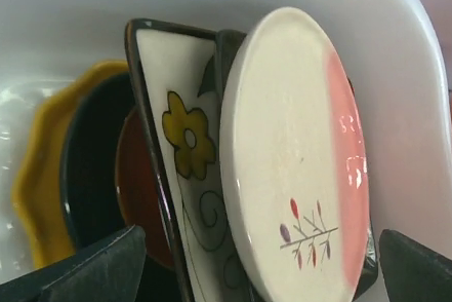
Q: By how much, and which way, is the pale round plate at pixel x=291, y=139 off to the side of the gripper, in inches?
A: Just about 0.7 in right.
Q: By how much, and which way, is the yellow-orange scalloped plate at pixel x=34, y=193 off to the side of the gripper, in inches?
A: Just about 5.1 in left.
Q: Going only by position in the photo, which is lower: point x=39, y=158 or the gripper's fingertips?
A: The gripper's fingertips are lower in the photo.
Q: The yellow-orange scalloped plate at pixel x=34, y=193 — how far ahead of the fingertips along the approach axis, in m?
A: Approximately 0.060 m.
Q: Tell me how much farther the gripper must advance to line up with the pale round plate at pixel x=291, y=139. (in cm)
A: Estimated 9.7 cm.
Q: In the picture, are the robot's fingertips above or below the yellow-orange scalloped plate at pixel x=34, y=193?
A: The robot's fingertips appear below the yellow-orange scalloped plate at pixel x=34, y=193 in the picture.
